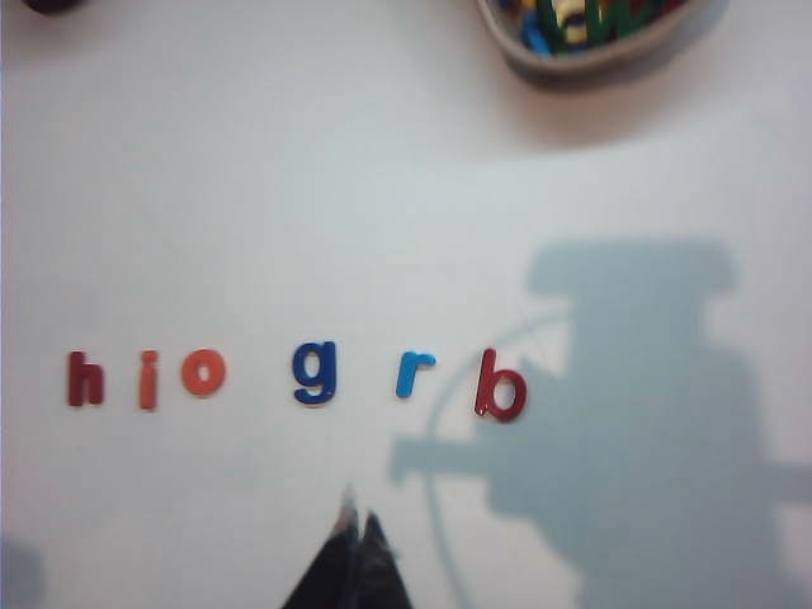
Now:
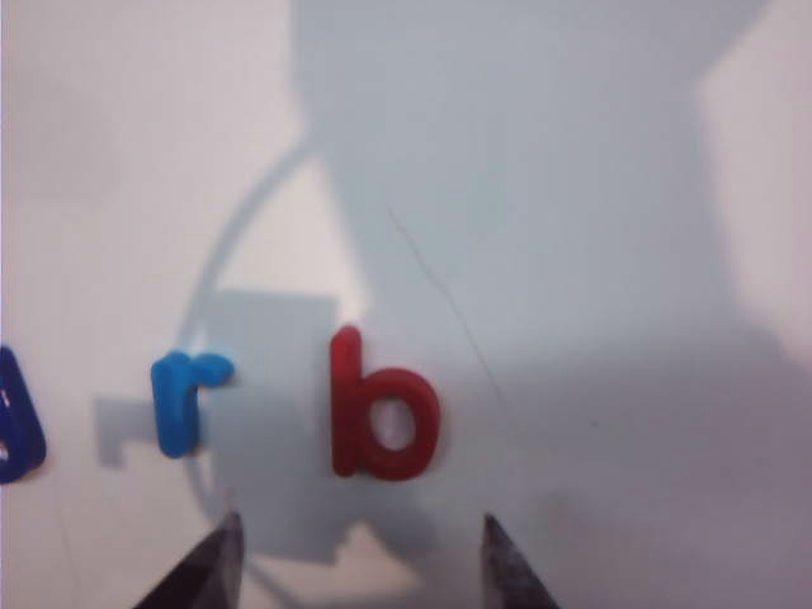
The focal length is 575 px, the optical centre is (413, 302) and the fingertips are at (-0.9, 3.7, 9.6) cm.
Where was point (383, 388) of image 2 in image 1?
[503, 377]
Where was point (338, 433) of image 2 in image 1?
[479, 394]
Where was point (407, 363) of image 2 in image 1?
[514, 368]
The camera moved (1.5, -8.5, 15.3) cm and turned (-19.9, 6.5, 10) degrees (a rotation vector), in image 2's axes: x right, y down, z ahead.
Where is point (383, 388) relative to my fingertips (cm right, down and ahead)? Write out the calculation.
Same point in image 1: (503, 377)
Lens distortion: small
Corrected for the turn = (503, 377) rotated by (19.9, -6.5, -10) degrees = (432, 165)
Parallax in y = 165 - 388 = -223 px
Pixels from centre = 165 - 302 = -137 px
Depth = (focal length * move down - pixels from centre * move ahead) / parallax = (575 * (-8.5) - (-137) * 15.3) / (-223) = (-4887.5 - (-2096.1)) / (-223) = -2791.4 / (-223) = 12.5 cm
Right of the camera = (x - centre x) * depth / focal length = (383 - 413) * 12.5 / 575 = -0.7 cm
Down from the camera = (y - centre y) * depth / focal length = (388 - 302) * 12.5 / 575 = 1.9 cm
From the fingertips = (right, down, depth) - fingertips = (-0.7, 1.9, 12.5) - (-0.9, 3.7, 9.6) = (0.2, -1.8, 2.9) cm
Between the fingers? no
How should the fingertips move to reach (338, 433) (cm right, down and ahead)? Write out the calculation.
Same point in image 1: (479, 394)
Lens distortion: small
Corrected for the turn = (479, 394) rotated by (19.9, -6.5, -10) degrees = (411, 186)
Parallax in y = 186 - 433 = -247 px
Pixels from centre = 186 - 302 = -116 px
Depth = (focal length * move down - pixels from centre * move ahead) / parallax = (575 * (-8.5) - (-116) * 15.3) / (-247) = (-4887.5 - (-1774.8)) / (-247) = -3112.7 / (-247) = 12.6 cm
Right of the camera = (x - centre x) * depth / focal length = (338 - 413) * 12.6 / 575 = -1.6 cm
Down from the camera = (y - centre y) * depth / focal length = (433 - 302) * 12.6 / 575 = 2.9 cm
From the fingertips = (right, down, depth) - fingertips = (-1.6, 2.9, 12.6) - (-0.9, 3.7, 9.6) = (-0.7, -0.8, 3.0) cm
Between the fingers? no
